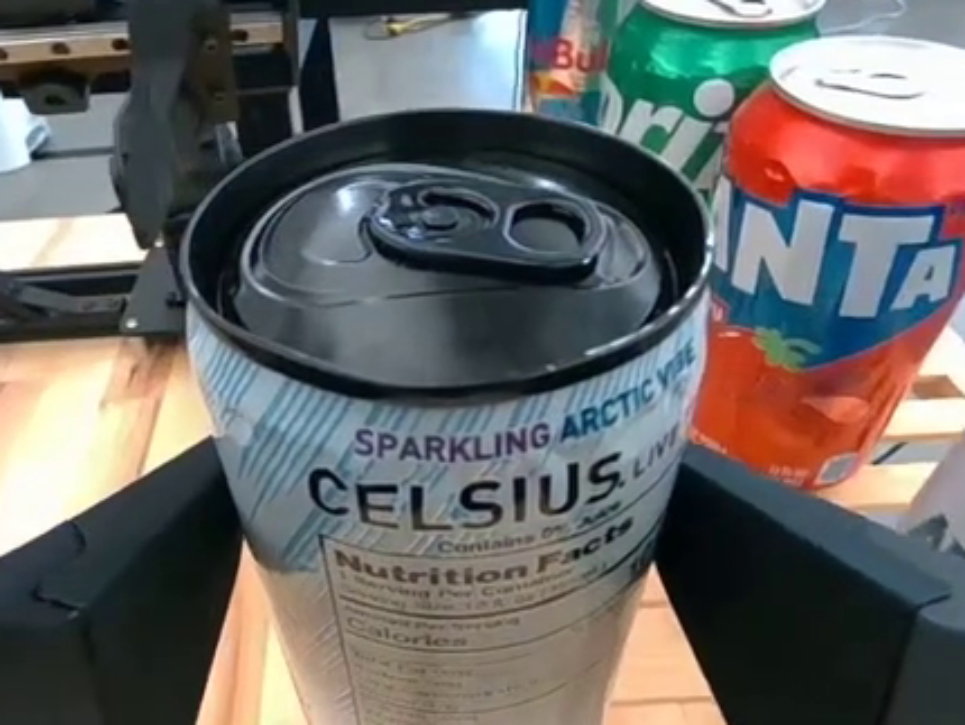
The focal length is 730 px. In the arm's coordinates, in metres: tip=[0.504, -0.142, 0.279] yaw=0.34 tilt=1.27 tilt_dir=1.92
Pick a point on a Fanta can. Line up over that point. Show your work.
Fanta can: at (860, 286)
Going straight down, the gripper lands at: (451, 456)
Error right in the picture ≈ 0.101 m
Error up in the picture ≈ 0.065 m
Picture right, in the arm's axes = (cos(yaw), sin(yaw)) = (cos(0.34), sin(0.34)) = (0.943, 0.333)
Picture up, in the arm's axes = (-sin(yaw), cos(yaw)) = (-0.333, 0.943)
Move = error right × picture right + error up × picture up = 0.101 × (0.943, 0.333) + 0.065 × (-0.333, 0.943) = (0.074, 0.095) m
Goal = tip + move = (0.504, -0.142) + (0.074, 0.095) = (0.578, -0.047) m
Length of the move = √(0.074² + 0.095²) = 0.120 m
Lined up already (within 0.02 m)? 0.120 ≥ 0.02, so no
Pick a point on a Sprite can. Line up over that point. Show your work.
Sprite can: at (708, 37)
Going straight down, the gripper lands at: (451, 456)
Error right in the picture ≈ 0.086 m
Error up in the picture ≈ 0.145 m
Picture right, in the arm's axes = (cos(yaw), sin(yaw)) = (cos(0.34), sin(0.34)) = (0.943, 0.333)
Picture up, in the arm's axes = (-sin(yaw), cos(yaw)) = (-0.333, 0.943)
Move = error right × picture right + error up × picture up = 0.086 × (0.943, 0.333) + 0.145 × (-0.333, 0.943) = (0.033, 0.165) m
Goal = tip + move = (0.504, -0.142) + (0.033, 0.165) = (0.537, 0.023) m
Length of the move = √(0.033² + 0.165²) = 0.168 m
Lined up already (within 0.02 m)? 0.168 ≥ 0.02, so no
